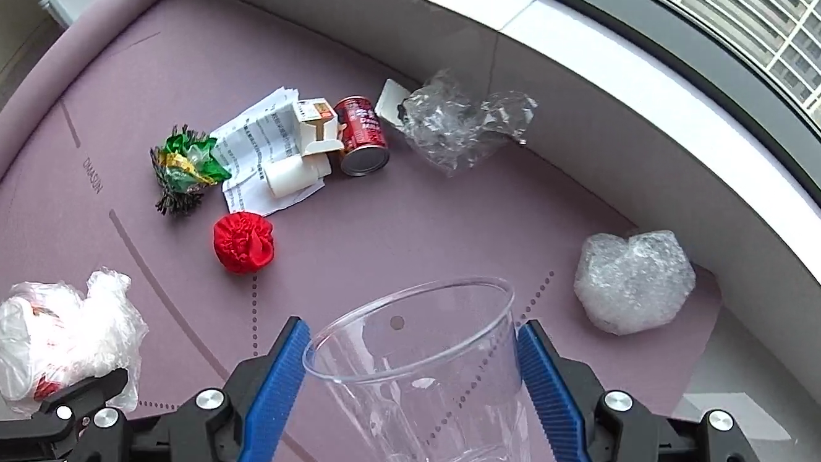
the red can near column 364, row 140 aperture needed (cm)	5.2
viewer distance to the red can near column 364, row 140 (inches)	17.3
